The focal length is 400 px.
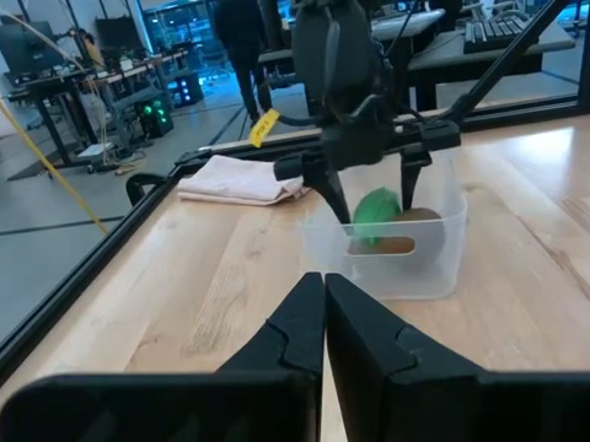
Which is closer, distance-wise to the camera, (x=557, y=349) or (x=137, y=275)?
(x=557, y=349)

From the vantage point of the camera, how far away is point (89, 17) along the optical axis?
4.04 meters

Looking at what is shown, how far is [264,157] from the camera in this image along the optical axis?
0.77 m

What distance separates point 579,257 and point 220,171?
1.726 ft

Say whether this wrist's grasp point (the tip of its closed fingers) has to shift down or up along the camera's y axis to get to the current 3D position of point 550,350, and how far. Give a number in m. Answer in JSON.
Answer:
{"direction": "down", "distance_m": 0.070}

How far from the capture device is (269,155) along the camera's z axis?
0.76 m

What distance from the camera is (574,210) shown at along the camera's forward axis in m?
0.42

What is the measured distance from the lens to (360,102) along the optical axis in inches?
11.89

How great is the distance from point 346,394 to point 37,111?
483.8cm

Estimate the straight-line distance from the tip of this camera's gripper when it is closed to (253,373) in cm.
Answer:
7.5

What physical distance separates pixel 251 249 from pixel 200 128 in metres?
4.17

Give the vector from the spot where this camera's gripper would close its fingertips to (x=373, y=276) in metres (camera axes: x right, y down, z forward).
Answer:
(0.058, 0.028, 0.233)

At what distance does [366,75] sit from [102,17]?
188.27 inches

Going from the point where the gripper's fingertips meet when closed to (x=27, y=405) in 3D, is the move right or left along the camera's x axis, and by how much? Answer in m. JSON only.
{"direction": "left", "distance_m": 0.033}

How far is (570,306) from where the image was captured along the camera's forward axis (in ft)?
1.01

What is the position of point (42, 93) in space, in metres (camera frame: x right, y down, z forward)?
(-2.364, -1.190, 3.668)

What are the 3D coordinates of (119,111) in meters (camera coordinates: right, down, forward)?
(-1.821, -1.142, 4.101)

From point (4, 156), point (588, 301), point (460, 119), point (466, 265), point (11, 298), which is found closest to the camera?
point (588, 301)

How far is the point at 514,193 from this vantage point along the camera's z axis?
0.48 metres

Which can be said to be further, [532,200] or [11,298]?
[11,298]

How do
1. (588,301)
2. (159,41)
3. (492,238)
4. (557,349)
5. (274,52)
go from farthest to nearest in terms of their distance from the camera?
(159,41), (274,52), (492,238), (588,301), (557,349)

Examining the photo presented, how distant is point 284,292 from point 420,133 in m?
0.20

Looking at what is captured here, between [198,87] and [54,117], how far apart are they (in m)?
1.58

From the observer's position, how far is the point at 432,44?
3.962 feet

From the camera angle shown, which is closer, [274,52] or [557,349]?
[557,349]

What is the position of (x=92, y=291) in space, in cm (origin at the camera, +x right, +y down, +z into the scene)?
(-23.5, 8.2, 45.6)

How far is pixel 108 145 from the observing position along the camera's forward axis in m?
4.20
